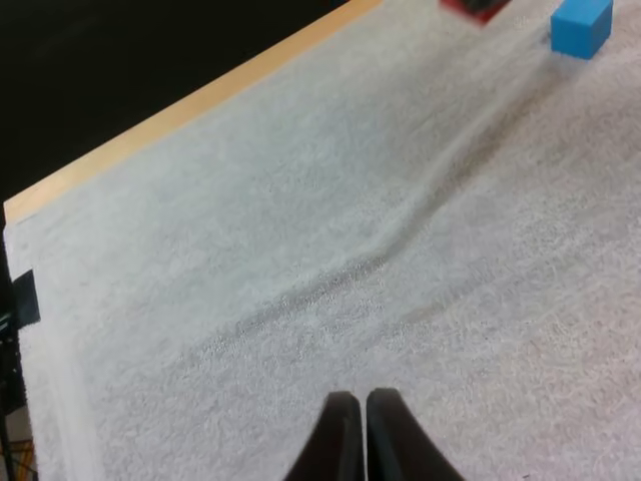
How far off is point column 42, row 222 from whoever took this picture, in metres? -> 0.682 metres
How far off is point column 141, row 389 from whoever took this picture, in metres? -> 0.516 metres
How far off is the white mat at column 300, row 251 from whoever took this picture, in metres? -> 0.545 metres
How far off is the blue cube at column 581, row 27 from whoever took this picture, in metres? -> 0.534 metres
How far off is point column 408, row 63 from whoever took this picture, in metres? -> 0.635 metres
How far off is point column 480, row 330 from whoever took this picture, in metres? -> 0.451 metres
